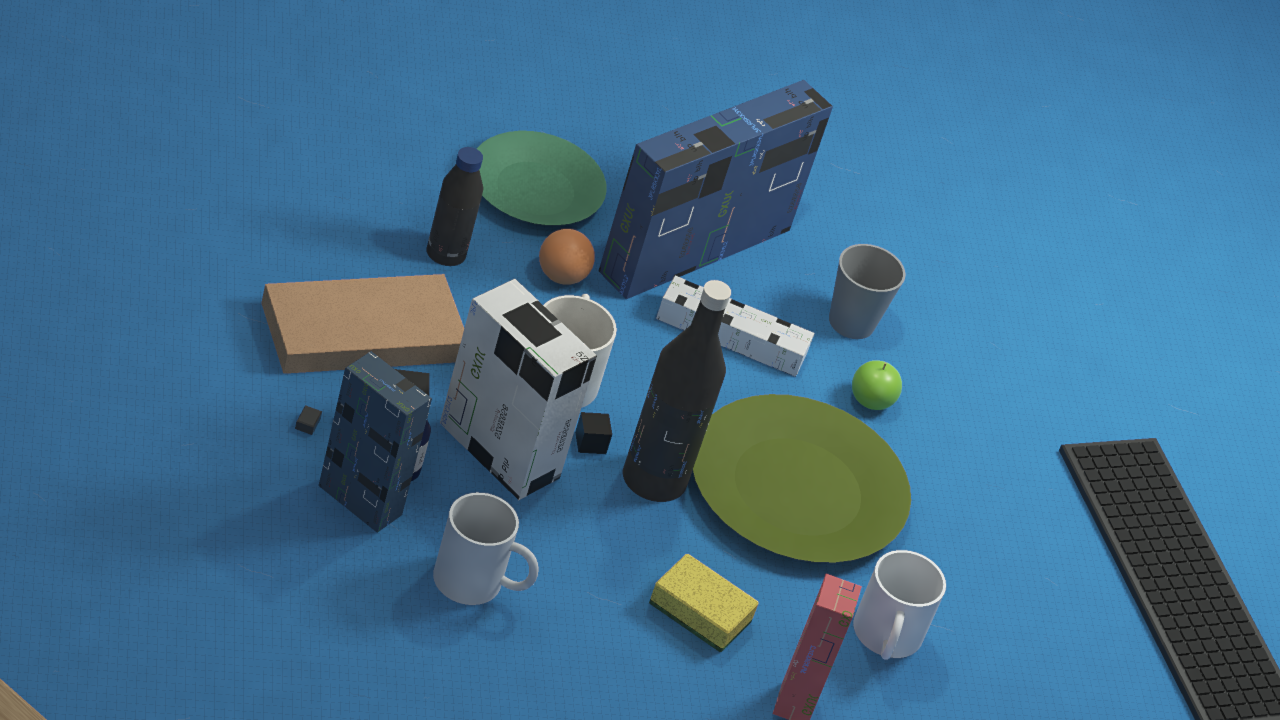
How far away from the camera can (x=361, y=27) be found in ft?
13.325

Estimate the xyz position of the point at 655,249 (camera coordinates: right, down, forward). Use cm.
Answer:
(1.9, -13.2, 377.3)

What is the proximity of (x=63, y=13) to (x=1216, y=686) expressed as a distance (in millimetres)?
1637

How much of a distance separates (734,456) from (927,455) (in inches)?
9.65

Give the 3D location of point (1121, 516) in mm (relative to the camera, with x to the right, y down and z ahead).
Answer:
(567, 184, 3715)

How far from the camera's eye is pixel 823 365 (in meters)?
3.806

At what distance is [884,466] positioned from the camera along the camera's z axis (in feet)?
12.085

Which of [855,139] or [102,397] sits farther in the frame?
[855,139]

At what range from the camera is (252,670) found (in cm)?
328.0

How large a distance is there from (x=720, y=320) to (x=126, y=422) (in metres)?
0.667

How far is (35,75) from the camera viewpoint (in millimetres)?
3856

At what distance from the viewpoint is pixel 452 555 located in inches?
132.73

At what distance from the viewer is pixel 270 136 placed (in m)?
3.874

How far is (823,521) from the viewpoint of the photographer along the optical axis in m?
3.614

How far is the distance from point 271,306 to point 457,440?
26.8 cm

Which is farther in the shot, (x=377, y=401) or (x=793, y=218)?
(x=793, y=218)

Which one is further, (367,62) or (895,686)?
(367,62)
